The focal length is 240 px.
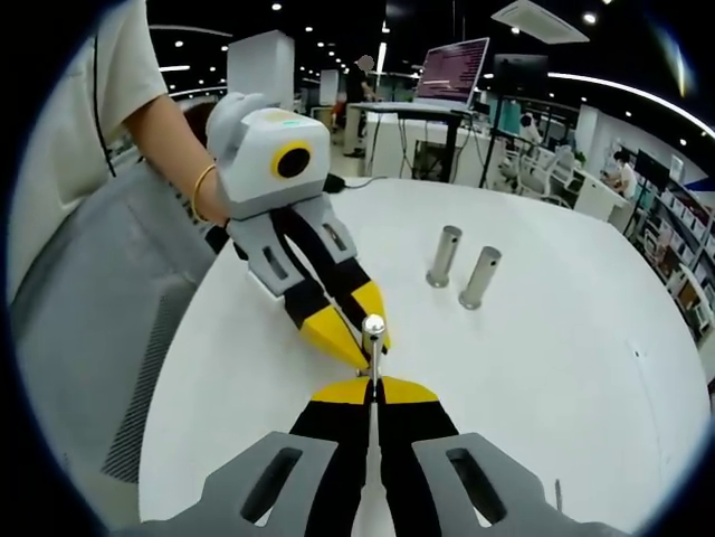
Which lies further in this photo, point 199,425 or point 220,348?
point 220,348

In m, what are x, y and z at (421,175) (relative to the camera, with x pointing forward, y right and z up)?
(2.079, 0.503, 0.936)

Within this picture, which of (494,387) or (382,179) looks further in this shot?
(382,179)

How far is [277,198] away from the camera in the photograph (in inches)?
5.74

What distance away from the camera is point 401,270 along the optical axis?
10.31 inches

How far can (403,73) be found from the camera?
386.8 cm

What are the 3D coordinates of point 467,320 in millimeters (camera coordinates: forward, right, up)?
(211, 95, -45)

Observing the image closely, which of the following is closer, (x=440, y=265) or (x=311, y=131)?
(x=311, y=131)

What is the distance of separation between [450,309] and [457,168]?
6.476 ft

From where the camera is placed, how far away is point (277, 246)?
147mm

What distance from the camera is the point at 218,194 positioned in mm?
152

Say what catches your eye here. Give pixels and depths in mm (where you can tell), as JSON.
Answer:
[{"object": "white table", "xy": [559, 369], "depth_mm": 163}, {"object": "thin metal cotter pin", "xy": [373, 359]}, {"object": "short upright steel pin", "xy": [373, 327], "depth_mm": 129}]

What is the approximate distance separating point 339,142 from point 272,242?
4.74m

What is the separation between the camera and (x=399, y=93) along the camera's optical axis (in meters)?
4.11

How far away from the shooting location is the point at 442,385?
0.534 feet

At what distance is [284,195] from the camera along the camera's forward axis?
5.79 inches

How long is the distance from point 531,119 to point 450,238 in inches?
172.71

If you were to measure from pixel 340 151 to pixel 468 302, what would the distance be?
404.9cm
